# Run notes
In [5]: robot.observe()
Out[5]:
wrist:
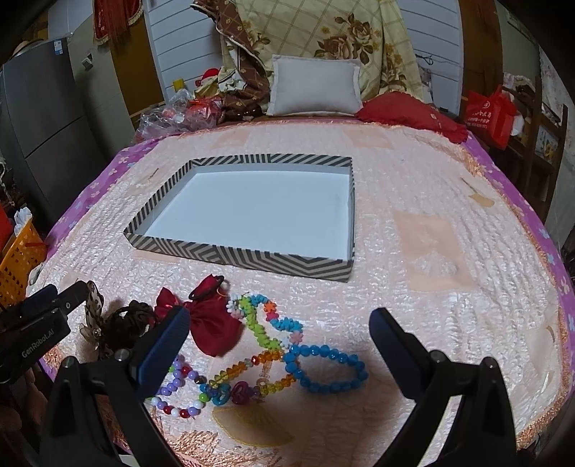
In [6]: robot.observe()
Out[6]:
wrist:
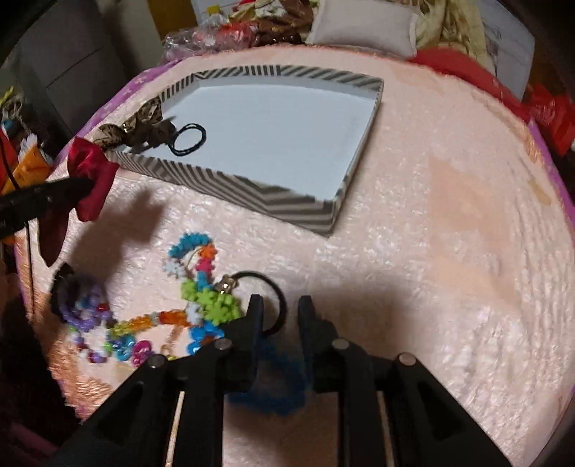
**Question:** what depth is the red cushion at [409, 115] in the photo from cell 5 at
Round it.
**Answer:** I'd say 51 centimetres.

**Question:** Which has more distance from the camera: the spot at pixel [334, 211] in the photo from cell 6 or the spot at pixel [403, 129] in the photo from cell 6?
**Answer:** I think the spot at pixel [403, 129] in the photo from cell 6.

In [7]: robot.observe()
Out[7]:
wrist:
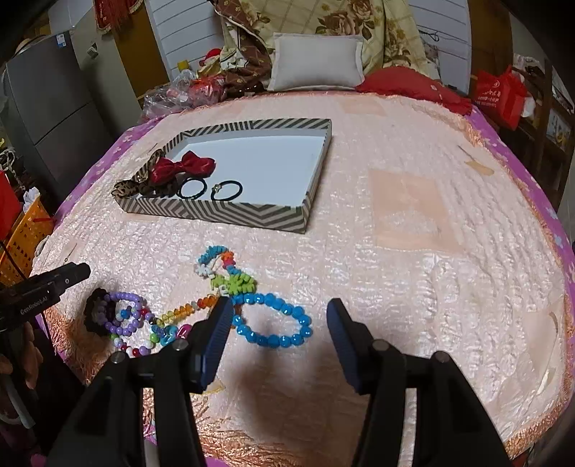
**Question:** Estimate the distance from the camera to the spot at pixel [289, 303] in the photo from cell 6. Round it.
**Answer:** The camera is 13 centimetres from the spot at pixel [289, 303] in the photo from cell 6.

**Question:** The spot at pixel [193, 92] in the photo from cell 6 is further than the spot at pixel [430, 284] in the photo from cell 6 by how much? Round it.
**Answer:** Looks like 19 centimetres.

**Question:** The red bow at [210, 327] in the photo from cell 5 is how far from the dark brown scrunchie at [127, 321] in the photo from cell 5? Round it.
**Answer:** roughly 11 centimetres

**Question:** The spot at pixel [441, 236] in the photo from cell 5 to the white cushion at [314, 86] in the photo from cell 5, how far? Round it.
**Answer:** About 84 centimetres, straight-line.

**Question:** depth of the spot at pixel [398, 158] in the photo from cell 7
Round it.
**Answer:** The camera is 29 centimetres from the spot at pixel [398, 158] in the photo from cell 7.

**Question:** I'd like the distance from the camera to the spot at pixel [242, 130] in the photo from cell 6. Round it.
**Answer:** Somewhere near 21 centimetres.

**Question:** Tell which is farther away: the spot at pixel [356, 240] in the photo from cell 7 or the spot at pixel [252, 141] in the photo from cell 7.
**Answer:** The spot at pixel [252, 141] in the photo from cell 7 lies farther out.

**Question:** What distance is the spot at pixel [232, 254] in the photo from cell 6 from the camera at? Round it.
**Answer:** Close to 15 centimetres.

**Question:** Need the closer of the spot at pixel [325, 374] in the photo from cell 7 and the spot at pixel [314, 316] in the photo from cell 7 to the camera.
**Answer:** The closer one is the spot at pixel [325, 374] in the photo from cell 7.

